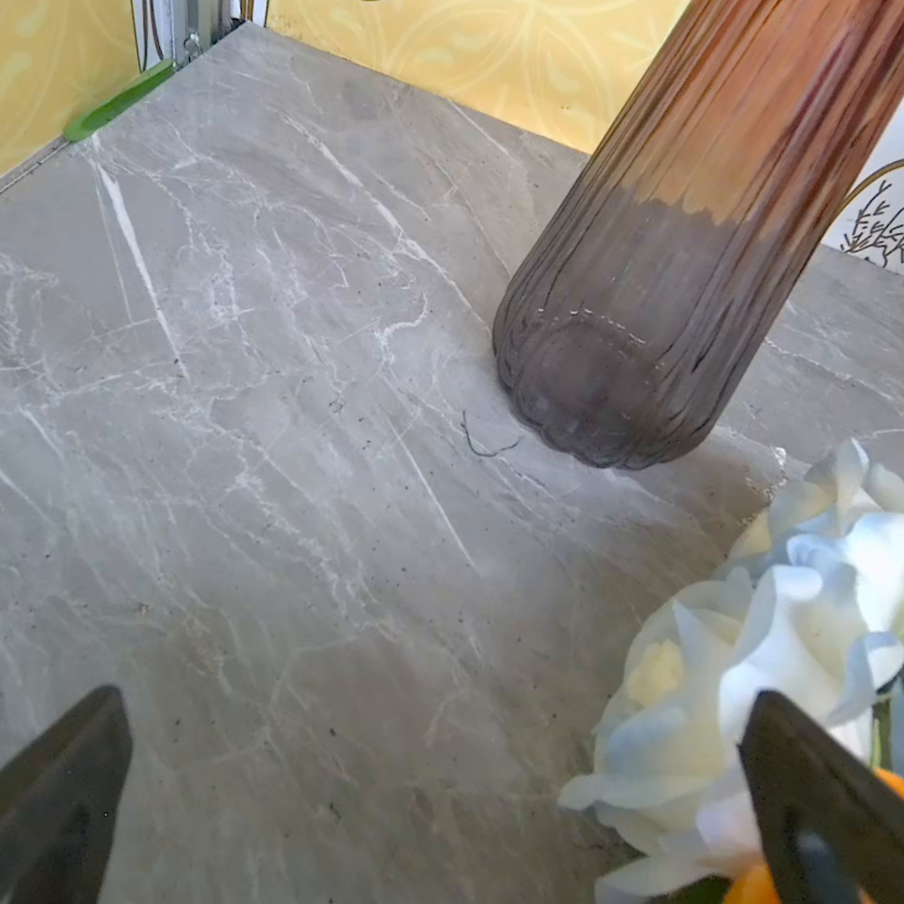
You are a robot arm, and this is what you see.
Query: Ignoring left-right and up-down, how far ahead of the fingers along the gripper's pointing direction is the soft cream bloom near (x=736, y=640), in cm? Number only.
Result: 3.9
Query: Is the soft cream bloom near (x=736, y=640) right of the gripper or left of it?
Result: right
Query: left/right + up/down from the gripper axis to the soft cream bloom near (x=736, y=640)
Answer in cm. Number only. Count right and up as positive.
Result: [7.1, -2.8]
